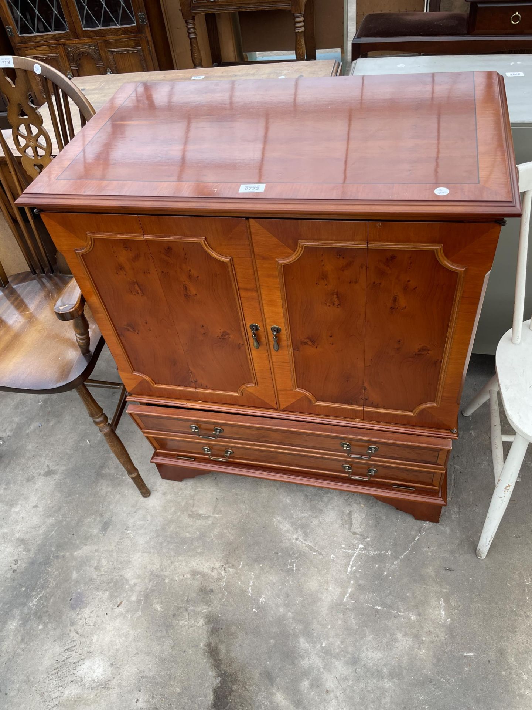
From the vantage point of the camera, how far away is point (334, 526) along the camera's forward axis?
64.1 inches

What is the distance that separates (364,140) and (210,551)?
1.29m

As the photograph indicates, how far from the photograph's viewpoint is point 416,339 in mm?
1115

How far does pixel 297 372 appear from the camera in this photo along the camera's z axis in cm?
129

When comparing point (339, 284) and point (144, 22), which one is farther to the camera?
point (144, 22)

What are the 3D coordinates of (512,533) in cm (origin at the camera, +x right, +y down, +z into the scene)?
(77, 56, 154)

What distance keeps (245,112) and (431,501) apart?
1.21m

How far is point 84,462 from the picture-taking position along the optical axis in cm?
190

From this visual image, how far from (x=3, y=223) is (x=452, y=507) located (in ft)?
6.86

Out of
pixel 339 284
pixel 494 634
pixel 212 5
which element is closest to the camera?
pixel 339 284

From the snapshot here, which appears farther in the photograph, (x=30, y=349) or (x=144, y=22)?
(x=144, y=22)

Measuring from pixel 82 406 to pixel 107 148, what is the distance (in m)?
1.25

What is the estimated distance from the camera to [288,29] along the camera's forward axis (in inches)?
144

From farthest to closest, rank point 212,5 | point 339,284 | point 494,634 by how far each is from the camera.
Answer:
point 212,5 → point 494,634 → point 339,284

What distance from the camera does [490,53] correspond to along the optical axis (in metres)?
2.34

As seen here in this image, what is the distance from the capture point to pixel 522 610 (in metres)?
1.39

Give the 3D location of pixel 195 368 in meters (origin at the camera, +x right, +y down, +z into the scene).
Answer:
(-0.20, 0.04, 1.37)

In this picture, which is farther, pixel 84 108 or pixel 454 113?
pixel 84 108

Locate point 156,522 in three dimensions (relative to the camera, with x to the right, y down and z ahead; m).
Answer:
(-0.38, 0.58, 1.70)

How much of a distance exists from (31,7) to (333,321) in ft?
11.0

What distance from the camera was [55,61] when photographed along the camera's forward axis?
10.8ft

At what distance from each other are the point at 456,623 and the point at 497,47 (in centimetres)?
245

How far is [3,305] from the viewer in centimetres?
169
